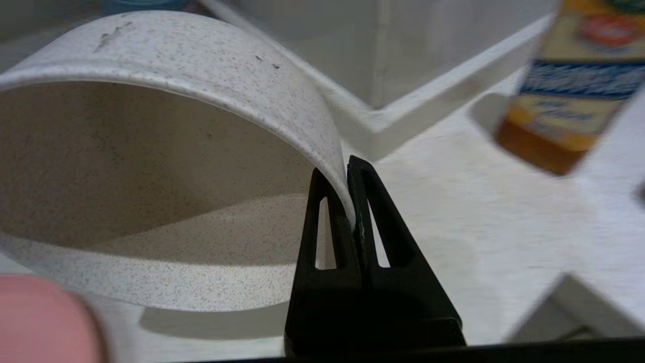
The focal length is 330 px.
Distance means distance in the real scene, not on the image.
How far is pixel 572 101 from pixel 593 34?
0.166 ft

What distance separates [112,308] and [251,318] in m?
0.108

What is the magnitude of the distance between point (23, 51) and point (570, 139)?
25.58 inches

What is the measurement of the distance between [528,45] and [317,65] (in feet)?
0.863

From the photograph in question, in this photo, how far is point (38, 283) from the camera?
23.1 centimetres

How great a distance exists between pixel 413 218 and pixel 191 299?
19.7 cm

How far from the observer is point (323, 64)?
0.351 m

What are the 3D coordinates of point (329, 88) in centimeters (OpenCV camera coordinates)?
(0.8, -10.1, 34.4)

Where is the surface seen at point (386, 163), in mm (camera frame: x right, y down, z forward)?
(66, -23, 334)

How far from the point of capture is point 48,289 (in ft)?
0.747

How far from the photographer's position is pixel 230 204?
18.9 cm

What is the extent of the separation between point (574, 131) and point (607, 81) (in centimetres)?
4.6

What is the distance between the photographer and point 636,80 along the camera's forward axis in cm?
21.7

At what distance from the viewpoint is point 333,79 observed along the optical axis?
0.350 metres

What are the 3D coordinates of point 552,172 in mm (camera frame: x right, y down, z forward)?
(213, -12, 299)

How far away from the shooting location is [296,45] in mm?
373

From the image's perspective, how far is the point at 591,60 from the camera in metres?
0.228

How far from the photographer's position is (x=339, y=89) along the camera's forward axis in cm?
34.2
